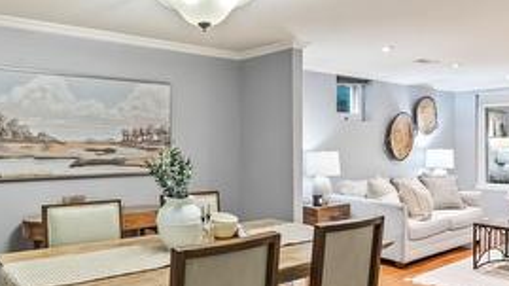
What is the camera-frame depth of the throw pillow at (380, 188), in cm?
560.2
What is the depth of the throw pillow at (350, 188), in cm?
561.7
